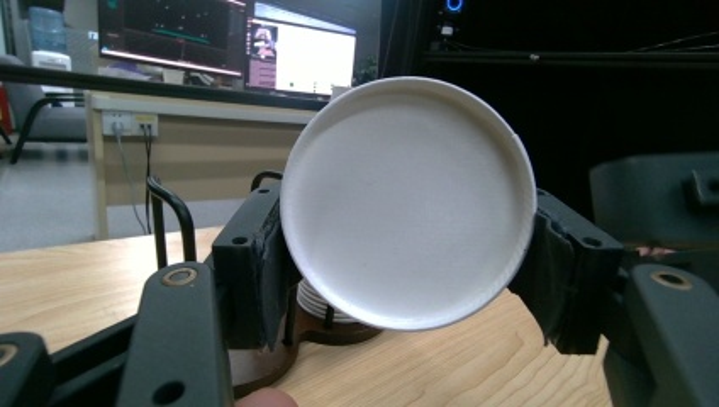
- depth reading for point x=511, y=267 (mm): 83
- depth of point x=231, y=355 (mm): 251
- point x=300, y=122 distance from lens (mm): 1728
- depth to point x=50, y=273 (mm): 333
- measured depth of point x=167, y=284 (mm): 68
